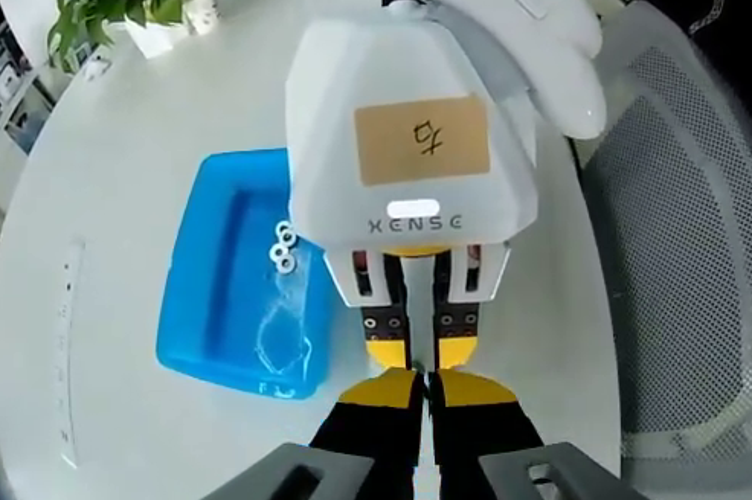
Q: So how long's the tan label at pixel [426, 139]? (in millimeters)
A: About 25 mm.
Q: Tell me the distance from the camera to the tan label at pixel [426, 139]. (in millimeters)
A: About 58 mm.
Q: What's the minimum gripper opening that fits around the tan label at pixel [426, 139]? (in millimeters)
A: About 15 mm.
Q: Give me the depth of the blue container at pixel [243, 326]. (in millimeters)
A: About 209 mm.
